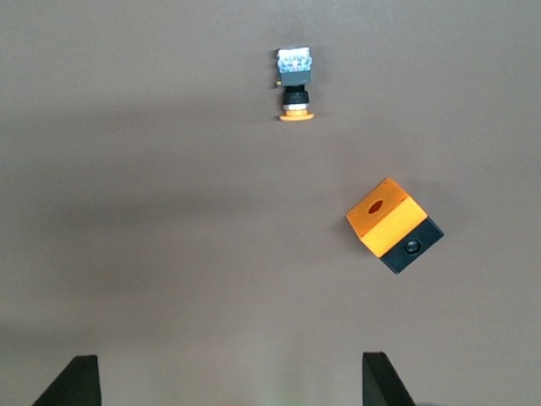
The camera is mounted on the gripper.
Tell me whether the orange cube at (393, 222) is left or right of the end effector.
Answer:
right
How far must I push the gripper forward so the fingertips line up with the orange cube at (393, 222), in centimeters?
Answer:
around 31.9cm
